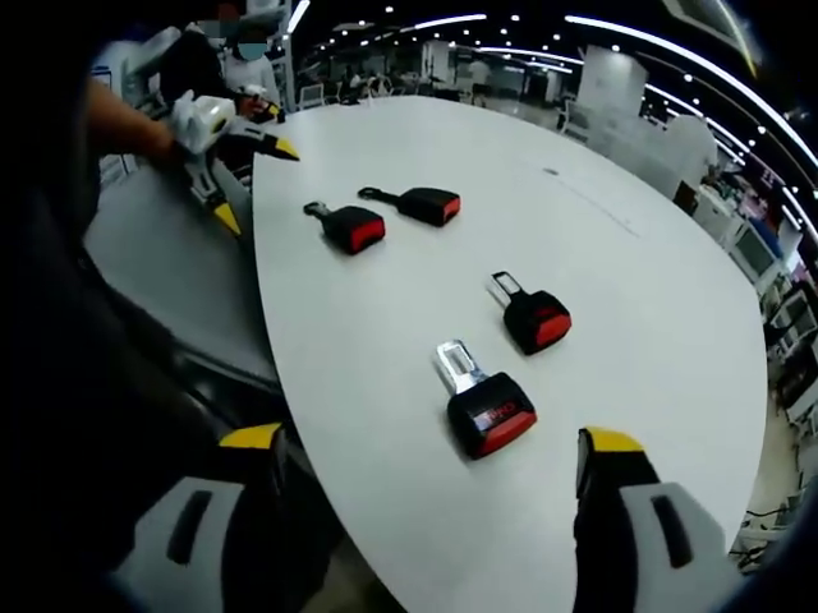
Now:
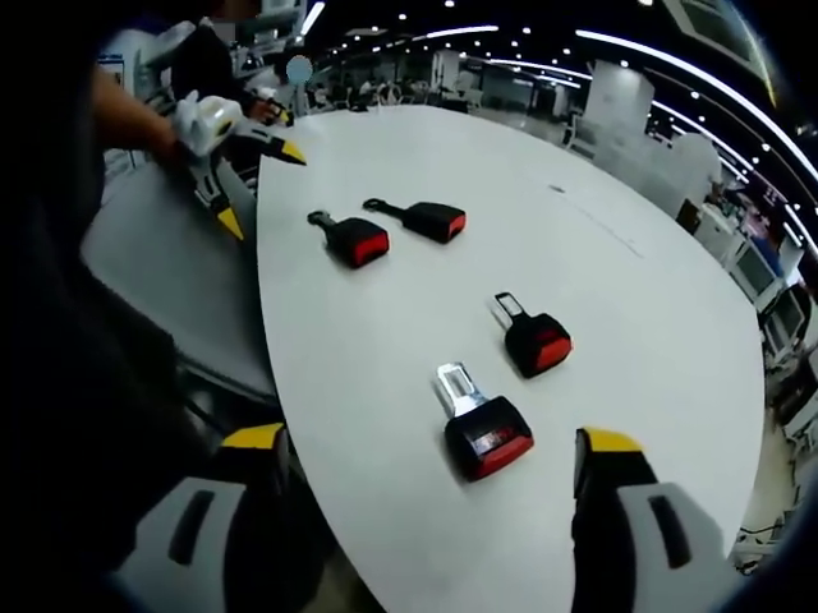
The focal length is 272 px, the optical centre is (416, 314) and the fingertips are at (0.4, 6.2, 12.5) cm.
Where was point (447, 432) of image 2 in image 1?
[450, 409]
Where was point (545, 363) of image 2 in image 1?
[544, 340]
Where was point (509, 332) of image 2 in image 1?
[507, 310]
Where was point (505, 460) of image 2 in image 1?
[508, 436]
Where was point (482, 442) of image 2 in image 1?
[485, 418]
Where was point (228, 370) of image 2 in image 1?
[229, 359]
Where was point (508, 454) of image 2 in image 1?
[511, 429]
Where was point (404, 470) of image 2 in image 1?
[408, 450]
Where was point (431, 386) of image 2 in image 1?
[431, 364]
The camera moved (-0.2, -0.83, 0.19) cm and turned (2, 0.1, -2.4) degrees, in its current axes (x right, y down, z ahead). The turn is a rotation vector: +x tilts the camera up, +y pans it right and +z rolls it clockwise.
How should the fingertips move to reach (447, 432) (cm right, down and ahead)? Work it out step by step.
In image 1: (450, 409)
Lens distortion: too large to triangulate
Depth ≈ 16.9 cm
Right of the camera ≈ 2.1 cm
Down from the camera ≈ 7.9 cm
Offset = (right, down, depth) − fingertips = (2.1, 7.9, 16.9) − (0.4, 6.2, 12.5) = (1.7, 1.7, 4.4) cm
Between the fingers? no
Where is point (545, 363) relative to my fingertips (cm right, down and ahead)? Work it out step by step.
In image 1: (544, 340)
Lens distortion: small
Without the rotation = (544, 340) rotated by (-2, -0.1, 2.4) degrees = (543, 355)
Disparity in y = 355 − 363 = -8 px, too small to triangulate
Depth ≈ 20.5 cm
Right of the camera ≈ 10.6 cm
Down from the camera ≈ 4.1 cm
Offset = (right, down, depth) − fingertips = (10.6, 4.1, 20.5) − (0.4, 6.2, 12.5) = (10.2, -2.1, 8.0) cm
Between the fingers? no
